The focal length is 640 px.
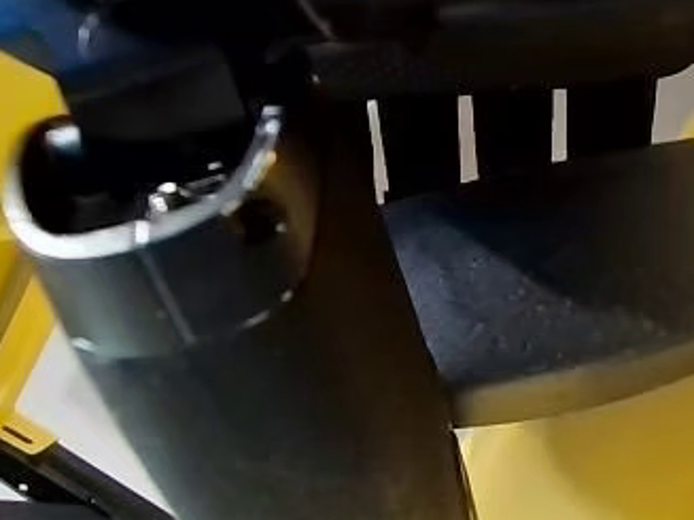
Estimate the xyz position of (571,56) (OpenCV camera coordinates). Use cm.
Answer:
(2.3, -2.1, 6.1)

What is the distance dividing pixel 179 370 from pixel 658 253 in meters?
0.061

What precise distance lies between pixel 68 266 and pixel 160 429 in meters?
0.018

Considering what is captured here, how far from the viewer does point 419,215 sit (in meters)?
0.086

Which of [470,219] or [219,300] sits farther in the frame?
[470,219]

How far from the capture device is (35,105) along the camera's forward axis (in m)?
0.442

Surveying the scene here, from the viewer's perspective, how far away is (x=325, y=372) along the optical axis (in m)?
0.062

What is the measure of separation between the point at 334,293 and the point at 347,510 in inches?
0.97

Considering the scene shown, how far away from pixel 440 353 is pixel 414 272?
11mm

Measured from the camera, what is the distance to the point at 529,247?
0.272 feet

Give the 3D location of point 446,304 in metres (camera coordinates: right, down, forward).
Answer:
(0.013, 0.006, 0.083)

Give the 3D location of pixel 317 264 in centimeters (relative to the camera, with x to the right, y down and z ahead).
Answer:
(-0.3, 0.0, 6.0)

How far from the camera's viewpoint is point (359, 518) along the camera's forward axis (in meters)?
0.070

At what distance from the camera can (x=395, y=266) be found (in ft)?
0.228

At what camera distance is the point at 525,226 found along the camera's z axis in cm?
8.3

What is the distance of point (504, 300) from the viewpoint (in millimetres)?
82

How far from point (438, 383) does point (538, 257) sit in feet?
0.073

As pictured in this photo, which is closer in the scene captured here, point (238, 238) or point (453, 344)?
point (238, 238)

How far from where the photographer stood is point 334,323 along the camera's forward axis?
0.062 m

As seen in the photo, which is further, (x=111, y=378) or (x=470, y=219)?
(x=470, y=219)
